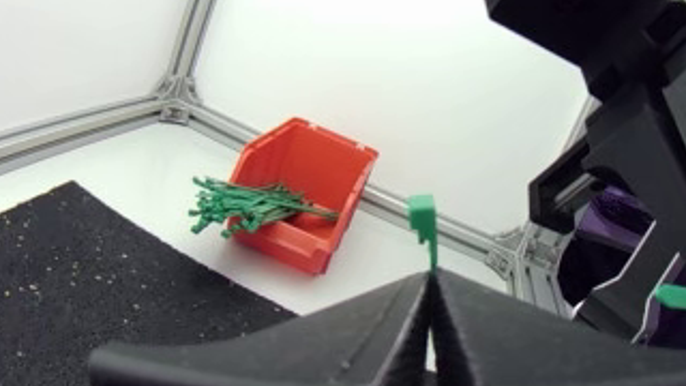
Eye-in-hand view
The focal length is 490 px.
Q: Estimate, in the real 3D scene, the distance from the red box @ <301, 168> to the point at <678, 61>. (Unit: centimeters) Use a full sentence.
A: The straight-line distance between the red box @ <301, 168> and the point at <678, 61> is 66.3 cm.
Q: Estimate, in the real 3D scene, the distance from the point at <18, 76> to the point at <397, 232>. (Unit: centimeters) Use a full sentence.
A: The straight-line distance between the point at <18, 76> and the point at <397, 232> is 63.0 cm.
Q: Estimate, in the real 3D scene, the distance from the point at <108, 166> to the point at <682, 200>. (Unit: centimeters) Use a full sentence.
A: The straight-line distance between the point at <108, 166> and the point at <682, 200> is 69.1 cm.
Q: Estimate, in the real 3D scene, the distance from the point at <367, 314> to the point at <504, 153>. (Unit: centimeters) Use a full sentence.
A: The straight-line distance between the point at <367, 314> and the point at <504, 153> is 75.9 cm.
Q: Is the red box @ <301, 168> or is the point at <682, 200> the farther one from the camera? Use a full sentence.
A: Comparing how far the red box @ <301, 168> and the point at <682, 200> are from the camera, the farther is the red box @ <301, 168>.
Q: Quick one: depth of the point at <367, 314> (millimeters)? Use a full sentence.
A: Relative to the camera, the point at <367, 314> sits at a depth of 73 mm.
